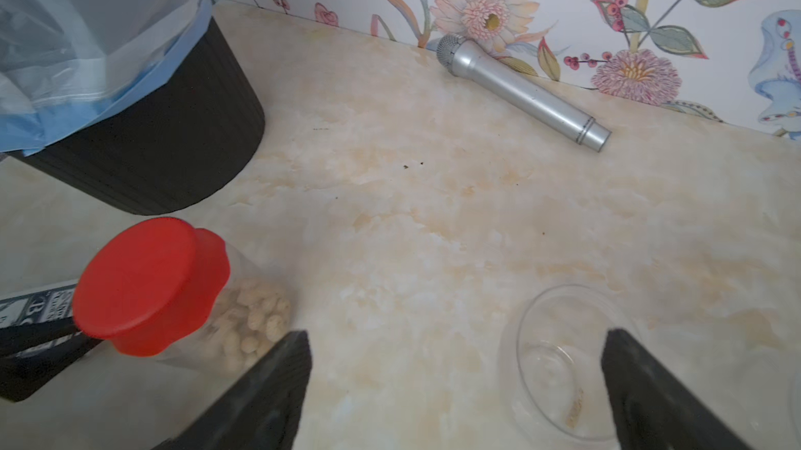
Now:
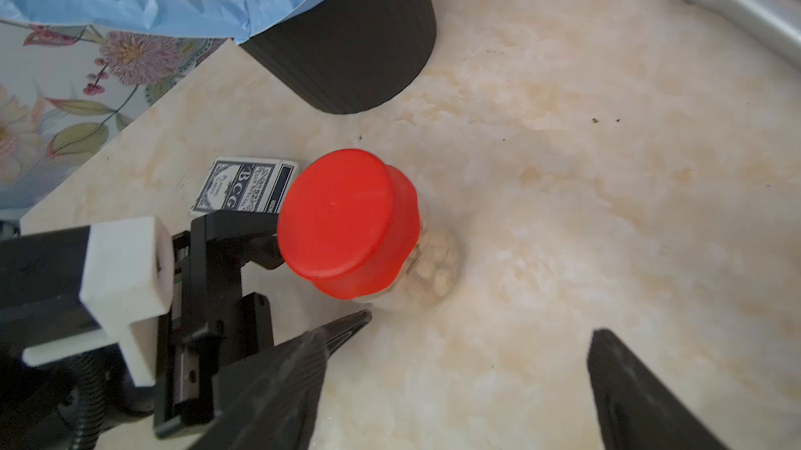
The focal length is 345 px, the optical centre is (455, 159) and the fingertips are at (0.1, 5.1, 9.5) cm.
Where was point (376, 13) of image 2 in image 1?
[194, 110]
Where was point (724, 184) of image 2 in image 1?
[493, 190]
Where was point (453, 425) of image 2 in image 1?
out of view
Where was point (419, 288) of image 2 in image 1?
[251, 341]
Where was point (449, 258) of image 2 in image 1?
[279, 305]
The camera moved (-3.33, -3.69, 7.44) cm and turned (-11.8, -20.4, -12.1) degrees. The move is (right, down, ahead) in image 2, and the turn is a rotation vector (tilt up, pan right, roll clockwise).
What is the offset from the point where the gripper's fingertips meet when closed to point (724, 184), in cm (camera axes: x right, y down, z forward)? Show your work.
In image 1: (493, 190)
Lens distortion: small
With the camera's turn undone = (493, 190) rotated by (11.8, 20.4, 12.1) degrees = (627, 140)
Shift in x = 627 - 724 = -97 px
Pixels from centre = 627 - 455 = 172 px
Depth = (focal length · move right - pixels from centre · move ahead) / shift = (345 · (-3.33) - 172 · 7.44) / (-97) = (-1148.85 - 1279.68) / (-97) = -2428.53 / (-97) = 25.0 cm
Right of the camera = (x - centre x) · depth / focal length = (724 - 455) · 25.0 / 345 = 19.5 cm
Down from the camera = (y - centre y) · depth / focal length = (184 - 159) · 25.0 / 345 = 1.8 cm
From the fingertips = (right, down, depth) - fingertips = (19.5, 1.8, 25.0) - (0.1, 5.1, 9.5) = (19.4, -3.3, 15.5) cm
Between the fingers? no
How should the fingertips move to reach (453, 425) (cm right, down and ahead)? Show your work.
In image 1: out of view, so can't triangulate
Depth ≈ 23.1 cm
Right of the camera ≈ -0.1 cm
Down from the camera ≈ 16.7 cm
From the fingertips = (right, down, depth) - fingertips = (-0.1, 16.7, 23.1) - (0.1, 5.1, 9.5) = (-0.2, 11.6, 13.6) cm
Between the fingers? no
